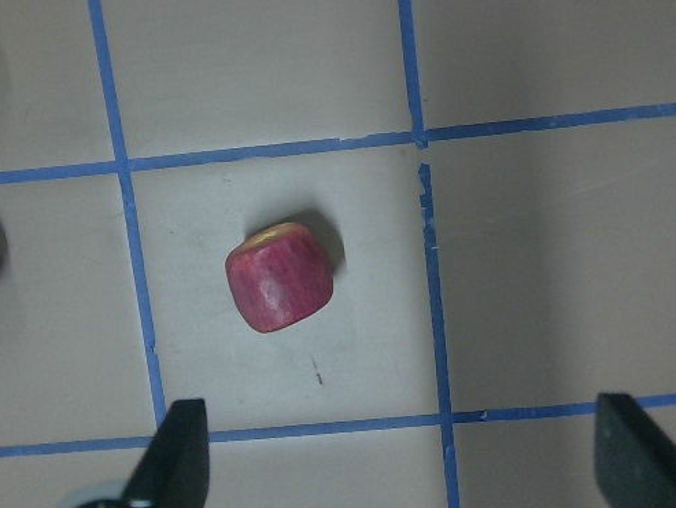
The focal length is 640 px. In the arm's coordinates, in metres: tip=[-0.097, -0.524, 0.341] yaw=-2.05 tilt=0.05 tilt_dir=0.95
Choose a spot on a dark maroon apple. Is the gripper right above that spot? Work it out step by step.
Dark maroon apple: at (279, 271)
Going straight down, the gripper lands at: (387, 206)
Error right in the image ≈ -0.079 m
Error up in the image ≈ -0.035 m
Image right, in the arm's axes = (cos(yaw), sin(yaw)) = (cos(-2.05), sin(-2.05)) = (-0.461, -0.887)
Image up, in the arm's axes = (-sin(yaw), cos(yaw)) = (0.887, -0.461)
Move = error right * image right + error up * image up = -0.079 * (-0.461, -0.887) + (-0.035) * (0.887, -0.461) = (0.005, 0.086) m
Goal = tip + move = (-0.097, -0.524) + (0.005, 0.086) = (-0.092, -0.438) m
Length of the move = sqrt(0.005^2 + 0.086^2) = 0.086 m
Lined up (within 0.02 m)? 0.086 >= 0.02, so no
